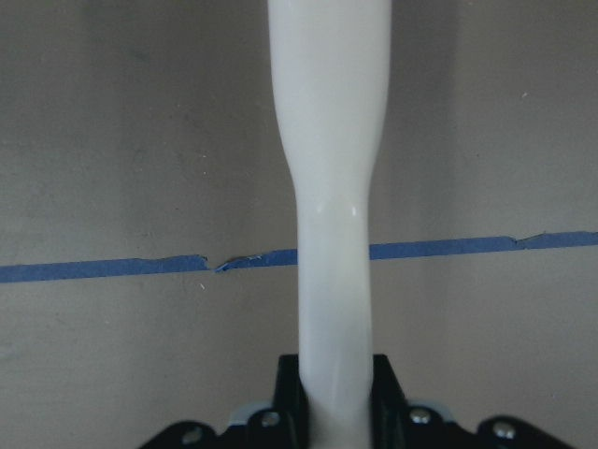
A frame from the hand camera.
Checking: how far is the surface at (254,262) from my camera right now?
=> About 10.1 inches
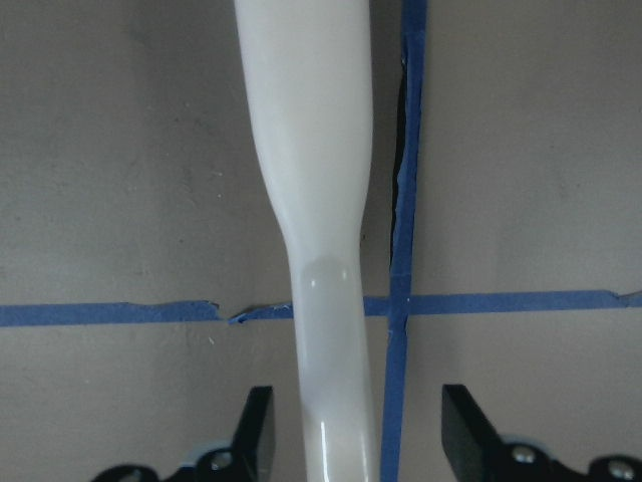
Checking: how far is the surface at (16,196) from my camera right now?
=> About 7.4 inches
